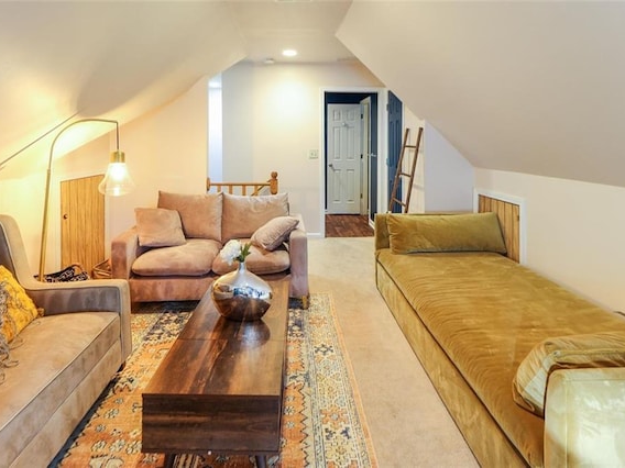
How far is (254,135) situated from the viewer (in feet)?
20.6

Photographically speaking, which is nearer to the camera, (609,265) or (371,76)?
(609,265)

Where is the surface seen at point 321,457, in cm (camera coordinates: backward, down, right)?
(-188, 88, 4)

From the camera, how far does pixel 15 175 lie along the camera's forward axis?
315cm

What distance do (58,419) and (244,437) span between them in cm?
73

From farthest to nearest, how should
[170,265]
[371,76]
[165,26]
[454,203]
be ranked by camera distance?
1. [371,76]
2. [454,203]
3. [170,265]
4. [165,26]

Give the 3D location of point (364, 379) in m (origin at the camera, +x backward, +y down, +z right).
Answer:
(-2.54, 0.77, 0.28)

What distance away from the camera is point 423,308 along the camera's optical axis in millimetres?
2642

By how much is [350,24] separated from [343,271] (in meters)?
2.28

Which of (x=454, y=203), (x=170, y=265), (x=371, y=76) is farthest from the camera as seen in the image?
(x=371, y=76)

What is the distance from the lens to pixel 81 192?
4.10 meters

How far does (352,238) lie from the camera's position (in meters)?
6.57

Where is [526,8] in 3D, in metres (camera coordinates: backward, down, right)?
(-2.00, -0.94, 0.89)

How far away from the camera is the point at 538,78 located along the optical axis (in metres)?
2.34

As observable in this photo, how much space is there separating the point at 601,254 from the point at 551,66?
1.16 meters

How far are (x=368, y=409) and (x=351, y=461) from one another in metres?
0.42

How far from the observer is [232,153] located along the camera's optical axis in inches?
248

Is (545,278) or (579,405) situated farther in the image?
(545,278)

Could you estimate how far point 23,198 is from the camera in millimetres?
3307

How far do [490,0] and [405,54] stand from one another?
141cm

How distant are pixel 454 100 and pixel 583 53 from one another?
1.59 m

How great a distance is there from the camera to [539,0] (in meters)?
1.88

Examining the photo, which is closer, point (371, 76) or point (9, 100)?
point (9, 100)
